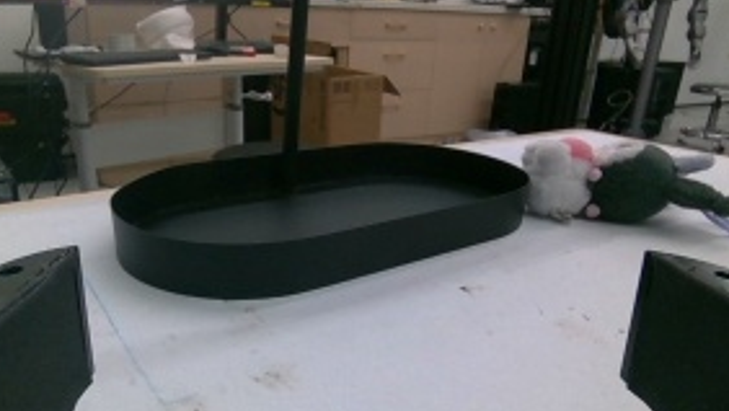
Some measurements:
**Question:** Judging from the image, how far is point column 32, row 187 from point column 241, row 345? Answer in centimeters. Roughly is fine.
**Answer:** About 260 centimeters apart.

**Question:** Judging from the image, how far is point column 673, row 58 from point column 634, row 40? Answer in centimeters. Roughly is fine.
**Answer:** About 53 centimeters apart.

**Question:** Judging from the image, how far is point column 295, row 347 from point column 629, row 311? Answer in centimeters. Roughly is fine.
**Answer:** About 17 centimeters apart.

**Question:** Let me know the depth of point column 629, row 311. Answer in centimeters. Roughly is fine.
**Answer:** Point column 629, row 311 sits about 29 centimeters away.

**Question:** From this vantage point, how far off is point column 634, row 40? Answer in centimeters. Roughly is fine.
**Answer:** Depth: 389 centimeters.

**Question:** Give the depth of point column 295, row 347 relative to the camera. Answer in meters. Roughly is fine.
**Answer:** Its depth is about 0.24 meters.

